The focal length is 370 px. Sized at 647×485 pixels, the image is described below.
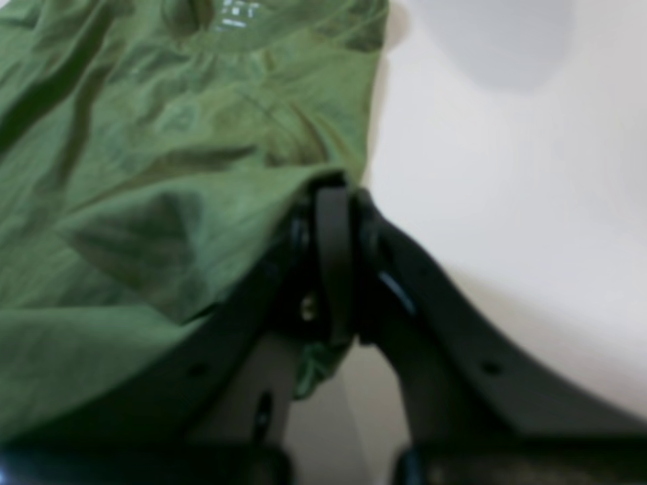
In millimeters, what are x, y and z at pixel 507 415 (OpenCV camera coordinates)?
(24, 23, 47)

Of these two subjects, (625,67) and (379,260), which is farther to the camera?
(625,67)

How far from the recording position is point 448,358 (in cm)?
5.9

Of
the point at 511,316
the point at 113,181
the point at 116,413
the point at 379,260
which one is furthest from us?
the point at 113,181

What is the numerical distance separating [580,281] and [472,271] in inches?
2.00

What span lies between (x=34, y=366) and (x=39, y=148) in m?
0.149

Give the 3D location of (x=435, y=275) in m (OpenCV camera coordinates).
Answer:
(0.025, 0.007, 0.080)

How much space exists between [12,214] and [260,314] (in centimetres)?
25.8

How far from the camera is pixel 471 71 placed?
0.220 m

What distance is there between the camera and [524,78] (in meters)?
0.210

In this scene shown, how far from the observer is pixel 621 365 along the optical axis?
0.157 meters

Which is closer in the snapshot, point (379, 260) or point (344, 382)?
point (379, 260)

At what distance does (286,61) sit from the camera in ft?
0.781

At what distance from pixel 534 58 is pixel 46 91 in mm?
332

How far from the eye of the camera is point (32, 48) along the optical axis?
0.948ft

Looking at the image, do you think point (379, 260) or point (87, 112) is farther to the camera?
point (87, 112)

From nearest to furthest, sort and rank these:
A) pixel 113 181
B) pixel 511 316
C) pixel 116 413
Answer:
pixel 116 413 < pixel 511 316 < pixel 113 181

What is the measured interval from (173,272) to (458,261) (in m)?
0.147

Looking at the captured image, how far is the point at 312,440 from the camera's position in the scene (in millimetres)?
178

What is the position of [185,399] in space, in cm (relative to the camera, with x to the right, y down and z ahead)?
(-2.0, 2.2, 5.4)

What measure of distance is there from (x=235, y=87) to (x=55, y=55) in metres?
0.156

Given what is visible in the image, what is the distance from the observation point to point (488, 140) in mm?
204

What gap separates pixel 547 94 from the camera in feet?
0.669
